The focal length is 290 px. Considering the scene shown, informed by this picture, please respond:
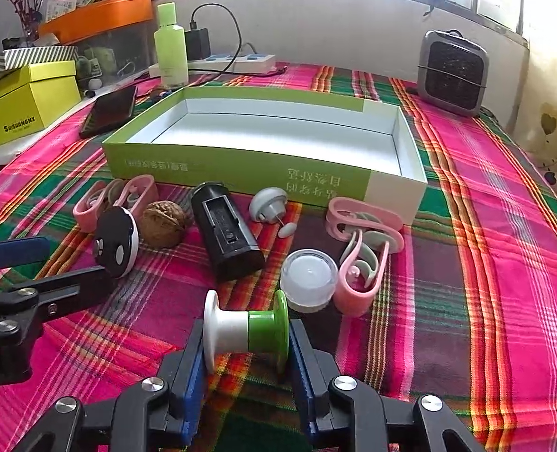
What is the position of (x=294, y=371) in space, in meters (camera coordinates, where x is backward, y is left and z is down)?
(-0.086, -0.006, 0.047)

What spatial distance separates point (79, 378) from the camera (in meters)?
0.102

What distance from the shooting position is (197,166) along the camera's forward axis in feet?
0.642

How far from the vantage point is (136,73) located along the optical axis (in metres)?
0.592

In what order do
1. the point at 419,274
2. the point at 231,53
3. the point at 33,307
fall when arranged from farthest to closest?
1. the point at 231,53
2. the point at 419,274
3. the point at 33,307

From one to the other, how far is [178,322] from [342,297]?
0.080 metres

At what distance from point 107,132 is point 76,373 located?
306 millimetres

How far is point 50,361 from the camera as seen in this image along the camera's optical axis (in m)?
0.105

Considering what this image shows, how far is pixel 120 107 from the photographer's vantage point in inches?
13.65

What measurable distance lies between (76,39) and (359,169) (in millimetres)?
686

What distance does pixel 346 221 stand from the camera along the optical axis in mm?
165

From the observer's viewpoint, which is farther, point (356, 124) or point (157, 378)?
point (356, 124)

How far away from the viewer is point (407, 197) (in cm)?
17.5

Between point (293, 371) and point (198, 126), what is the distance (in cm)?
27.3

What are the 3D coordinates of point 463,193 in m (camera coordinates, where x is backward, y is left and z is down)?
(-0.220, -0.164, -0.032)

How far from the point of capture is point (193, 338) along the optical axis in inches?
3.55

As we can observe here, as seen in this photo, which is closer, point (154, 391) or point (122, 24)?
point (154, 391)

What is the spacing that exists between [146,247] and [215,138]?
143 mm

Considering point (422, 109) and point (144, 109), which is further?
point (422, 109)

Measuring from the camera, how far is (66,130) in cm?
34.0

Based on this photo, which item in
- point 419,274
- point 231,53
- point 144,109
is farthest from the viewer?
point 231,53

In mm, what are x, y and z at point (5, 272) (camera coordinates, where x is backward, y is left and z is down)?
(-146, 205, 29)

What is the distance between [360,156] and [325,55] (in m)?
0.489
